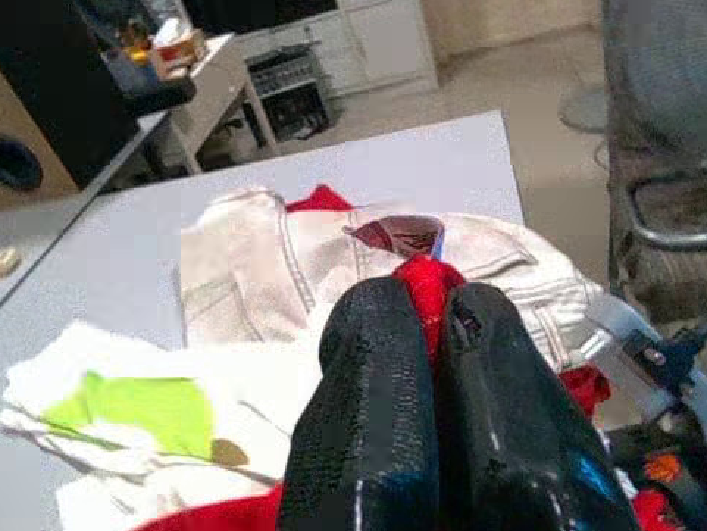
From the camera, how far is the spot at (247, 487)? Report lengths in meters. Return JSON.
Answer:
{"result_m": 0.407}
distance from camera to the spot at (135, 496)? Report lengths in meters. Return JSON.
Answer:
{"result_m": 0.457}
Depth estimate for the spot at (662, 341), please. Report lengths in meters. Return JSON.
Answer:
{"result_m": 0.251}
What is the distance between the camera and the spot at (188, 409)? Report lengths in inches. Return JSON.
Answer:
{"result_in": 19.5}
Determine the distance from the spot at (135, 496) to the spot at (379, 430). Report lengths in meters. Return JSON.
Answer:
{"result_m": 0.459}
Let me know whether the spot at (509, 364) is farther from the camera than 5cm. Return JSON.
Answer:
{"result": true}
